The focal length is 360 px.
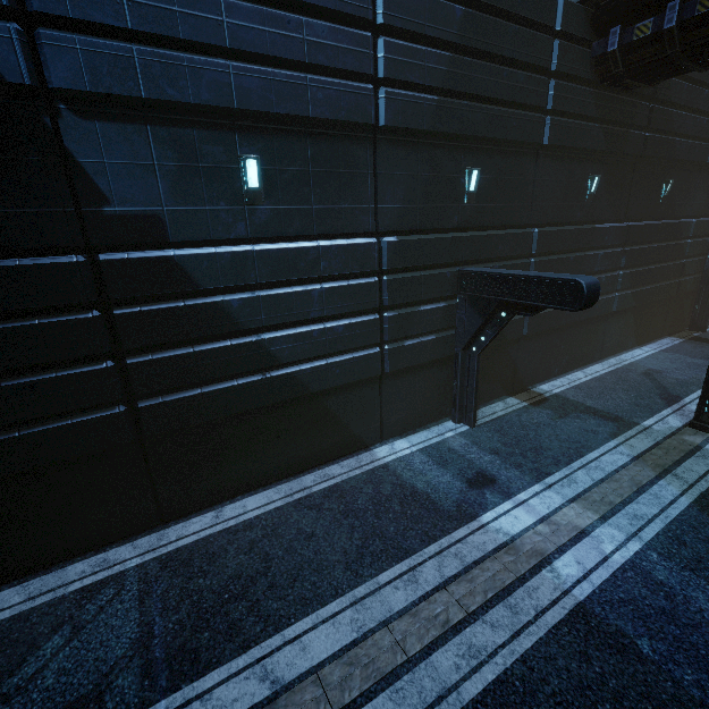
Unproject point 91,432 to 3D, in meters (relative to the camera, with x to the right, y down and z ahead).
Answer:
(-4.97, 1.48, 6.84)

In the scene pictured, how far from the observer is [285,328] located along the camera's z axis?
27.8 ft

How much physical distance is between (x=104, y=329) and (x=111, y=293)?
69 cm

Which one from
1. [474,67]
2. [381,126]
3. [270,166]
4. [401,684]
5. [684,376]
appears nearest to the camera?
[401,684]

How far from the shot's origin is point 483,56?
9198 mm

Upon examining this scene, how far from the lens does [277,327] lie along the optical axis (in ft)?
27.5

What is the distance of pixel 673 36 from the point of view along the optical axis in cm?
940

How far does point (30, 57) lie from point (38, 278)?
10.4 feet

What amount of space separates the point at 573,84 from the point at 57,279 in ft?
47.2

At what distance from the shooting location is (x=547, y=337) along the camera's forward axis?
1402cm

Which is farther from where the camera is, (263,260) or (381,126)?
(381,126)

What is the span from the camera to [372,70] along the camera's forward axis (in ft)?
25.6

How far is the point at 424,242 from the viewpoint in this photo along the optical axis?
965 centimetres

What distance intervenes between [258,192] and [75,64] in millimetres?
3163

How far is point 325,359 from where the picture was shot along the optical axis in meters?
9.10

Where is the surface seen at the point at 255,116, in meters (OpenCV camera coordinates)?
(-1.89, -4.57, 6.96)

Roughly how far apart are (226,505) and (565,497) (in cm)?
805

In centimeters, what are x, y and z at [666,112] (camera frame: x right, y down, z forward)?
(1187, -919, 1385)

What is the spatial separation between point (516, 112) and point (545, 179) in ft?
8.27

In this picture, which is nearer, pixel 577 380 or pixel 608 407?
pixel 608 407

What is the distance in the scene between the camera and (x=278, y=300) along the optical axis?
8.02 m

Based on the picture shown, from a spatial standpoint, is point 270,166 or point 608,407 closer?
point 270,166

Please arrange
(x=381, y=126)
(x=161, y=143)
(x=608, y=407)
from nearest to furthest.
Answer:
(x=161, y=143)
(x=381, y=126)
(x=608, y=407)
